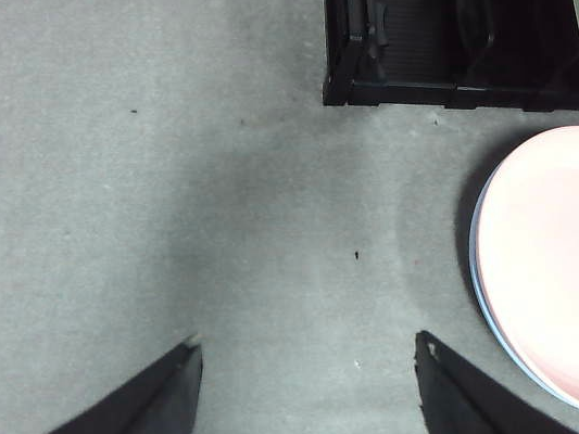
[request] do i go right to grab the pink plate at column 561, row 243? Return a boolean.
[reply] true
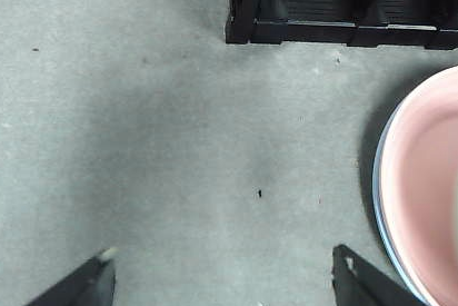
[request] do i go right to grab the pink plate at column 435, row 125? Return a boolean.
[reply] true
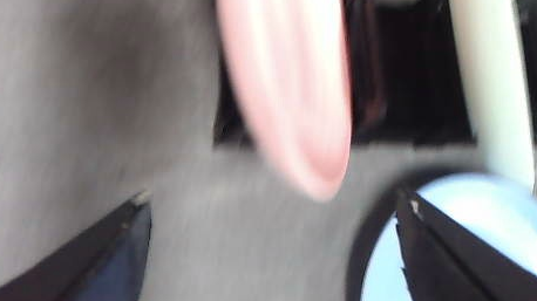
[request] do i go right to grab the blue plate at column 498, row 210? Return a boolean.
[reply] true
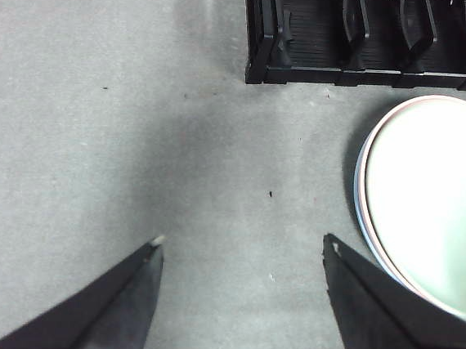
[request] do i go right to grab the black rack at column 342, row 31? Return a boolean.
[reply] true
